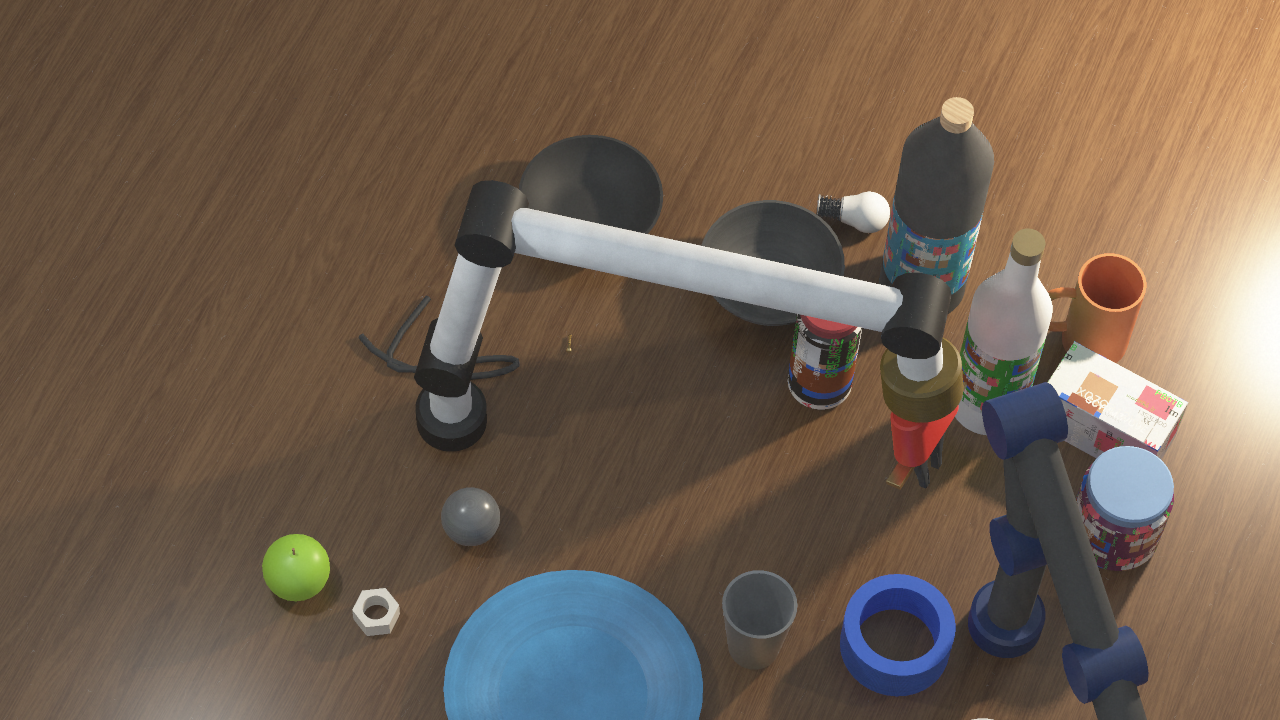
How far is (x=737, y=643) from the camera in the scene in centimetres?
292.0

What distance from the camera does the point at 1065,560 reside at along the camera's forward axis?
2.744 m

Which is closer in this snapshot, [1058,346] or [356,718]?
[356,718]

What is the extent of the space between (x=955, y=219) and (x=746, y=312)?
261 millimetres

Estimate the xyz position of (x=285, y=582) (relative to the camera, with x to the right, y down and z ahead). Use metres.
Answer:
(-0.334, 0.209, 2.949)

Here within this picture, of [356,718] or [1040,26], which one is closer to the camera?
[356,718]

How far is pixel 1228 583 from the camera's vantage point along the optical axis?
3030mm

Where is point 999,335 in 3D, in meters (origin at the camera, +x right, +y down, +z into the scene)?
(0.337, -0.023, 2.941)

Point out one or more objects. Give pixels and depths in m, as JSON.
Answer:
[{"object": "ball", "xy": [470, 516], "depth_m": 2.982}, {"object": "nut", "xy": [372, 600], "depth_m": 2.983}]

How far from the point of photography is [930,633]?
299.5cm

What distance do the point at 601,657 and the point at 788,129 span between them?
637 mm

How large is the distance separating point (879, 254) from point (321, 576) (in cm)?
67.4

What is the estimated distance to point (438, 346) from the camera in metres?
2.934

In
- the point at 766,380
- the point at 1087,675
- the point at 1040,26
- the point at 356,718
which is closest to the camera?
the point at 1087,675

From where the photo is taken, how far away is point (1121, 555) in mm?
2997

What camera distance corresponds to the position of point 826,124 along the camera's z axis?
3282 millimetres

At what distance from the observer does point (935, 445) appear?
2.893 meters

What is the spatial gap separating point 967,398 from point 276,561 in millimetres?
689
